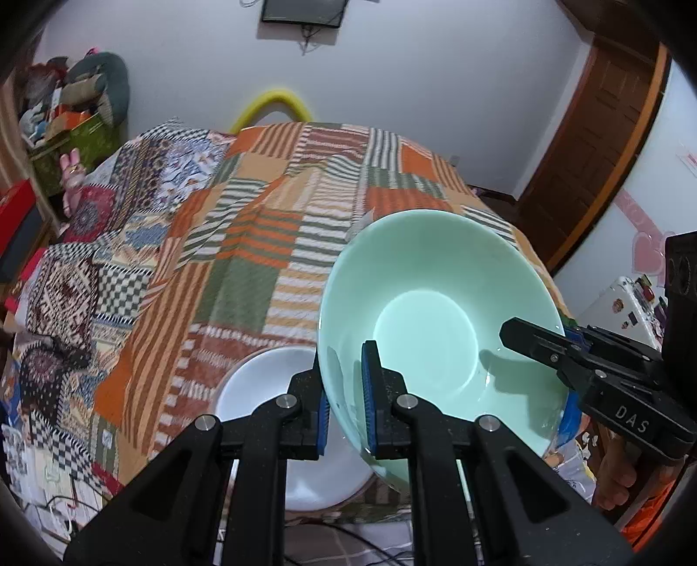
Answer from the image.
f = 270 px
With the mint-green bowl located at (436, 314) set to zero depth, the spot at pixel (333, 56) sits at 34.7 inches.
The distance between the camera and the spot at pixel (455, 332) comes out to 6.1 inches.
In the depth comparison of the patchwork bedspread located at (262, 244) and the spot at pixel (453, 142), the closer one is the patchwork bedspread located at (262, 244).
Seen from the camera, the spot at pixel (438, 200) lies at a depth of 20.2 inches.
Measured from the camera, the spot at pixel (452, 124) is 58.6 inches away.
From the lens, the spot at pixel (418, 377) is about 5.5 inches away.
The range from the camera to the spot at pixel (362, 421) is 4.0 inches.
